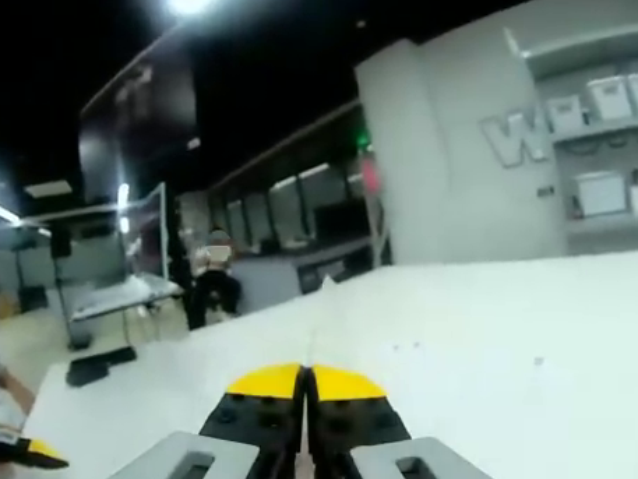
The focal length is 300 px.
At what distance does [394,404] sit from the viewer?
0.31 metres

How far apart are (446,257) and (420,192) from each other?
24.31 inches

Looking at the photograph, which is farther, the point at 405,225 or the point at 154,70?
the point at 405,225

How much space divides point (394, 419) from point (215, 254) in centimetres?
307.7

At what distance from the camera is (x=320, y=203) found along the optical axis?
3.58m

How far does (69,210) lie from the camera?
3.03 meters

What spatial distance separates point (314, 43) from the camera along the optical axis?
2.41m

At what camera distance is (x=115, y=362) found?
1.550 feet

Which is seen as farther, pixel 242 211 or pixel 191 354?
pixel 242 211

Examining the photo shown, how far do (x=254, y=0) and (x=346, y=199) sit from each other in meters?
2.27

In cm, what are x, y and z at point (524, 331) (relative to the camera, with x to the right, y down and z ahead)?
(33.4, 15.0, 37.8)

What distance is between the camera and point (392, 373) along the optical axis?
0.38m

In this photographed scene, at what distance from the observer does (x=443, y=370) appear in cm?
35.0

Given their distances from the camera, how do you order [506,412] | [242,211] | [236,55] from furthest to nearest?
[242,211]
[236,55]
[506,412]

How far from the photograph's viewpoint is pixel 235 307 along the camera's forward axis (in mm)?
2889

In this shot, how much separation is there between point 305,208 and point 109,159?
3.13 metres

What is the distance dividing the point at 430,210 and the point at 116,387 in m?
2.53

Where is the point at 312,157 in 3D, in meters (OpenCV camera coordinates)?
(-0.078, -1.019, 3.572)

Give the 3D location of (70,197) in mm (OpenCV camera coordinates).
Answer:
(-3481, -562, 3050)

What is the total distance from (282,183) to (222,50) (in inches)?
81.30

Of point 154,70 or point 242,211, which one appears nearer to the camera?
point 154,70

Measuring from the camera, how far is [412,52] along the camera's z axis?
7.429ft

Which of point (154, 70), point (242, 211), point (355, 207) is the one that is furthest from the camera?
point (242, 211)
